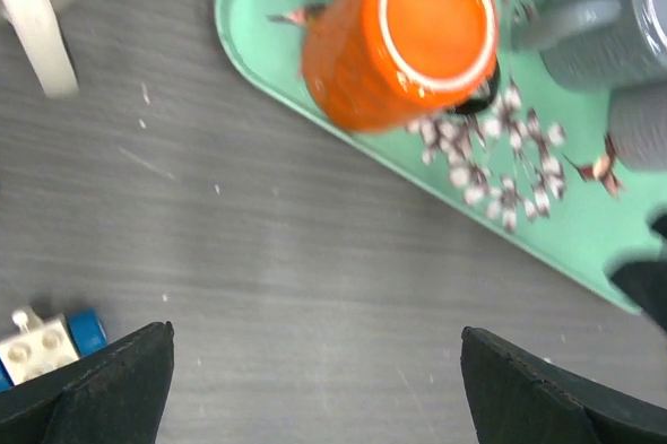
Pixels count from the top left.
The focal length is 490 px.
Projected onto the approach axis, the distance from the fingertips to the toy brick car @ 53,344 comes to five centimetres.
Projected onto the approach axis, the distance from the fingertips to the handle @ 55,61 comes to eleven centimetres.
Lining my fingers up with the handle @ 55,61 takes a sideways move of eleven centimetres to the left.
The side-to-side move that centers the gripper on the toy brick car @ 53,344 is fourteen centimetres to the left.
